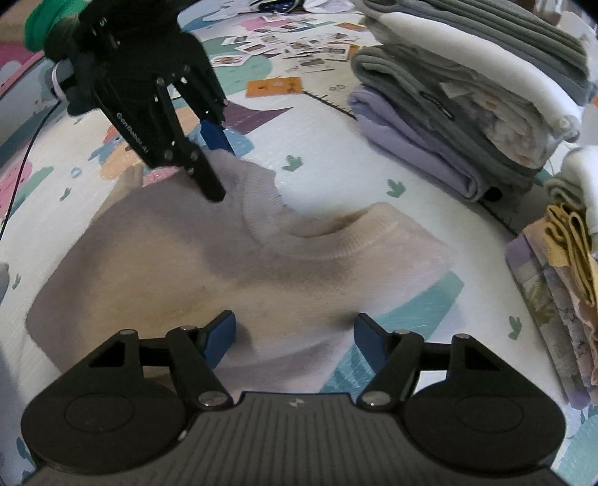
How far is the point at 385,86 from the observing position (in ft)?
0.829

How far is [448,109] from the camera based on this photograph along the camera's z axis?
0.693 feet

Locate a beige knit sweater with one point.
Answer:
[209, 269]

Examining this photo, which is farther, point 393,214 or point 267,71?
point 267,71

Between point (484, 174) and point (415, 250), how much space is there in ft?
0.511

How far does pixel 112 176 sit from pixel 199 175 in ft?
0.694

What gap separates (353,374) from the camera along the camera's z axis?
0.180 meters

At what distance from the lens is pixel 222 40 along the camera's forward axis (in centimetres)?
51.7

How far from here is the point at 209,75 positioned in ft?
0.644

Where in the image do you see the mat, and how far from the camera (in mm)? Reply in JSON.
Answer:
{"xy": [324, 168], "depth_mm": 290}

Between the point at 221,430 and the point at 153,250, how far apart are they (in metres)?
0.161

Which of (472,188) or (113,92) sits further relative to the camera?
(472,188)

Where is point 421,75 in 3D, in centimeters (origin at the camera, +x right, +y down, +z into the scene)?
(12.4, -17.0, 21.4)

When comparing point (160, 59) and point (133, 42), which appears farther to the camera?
point (160, 59)

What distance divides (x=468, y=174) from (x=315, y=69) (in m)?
0.314

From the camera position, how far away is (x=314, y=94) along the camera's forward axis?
36.2 cm

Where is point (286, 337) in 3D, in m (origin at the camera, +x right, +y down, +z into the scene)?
(-0.004, 0.045, 0.141)

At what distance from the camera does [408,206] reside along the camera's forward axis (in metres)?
0.264

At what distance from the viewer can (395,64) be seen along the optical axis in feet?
0.740
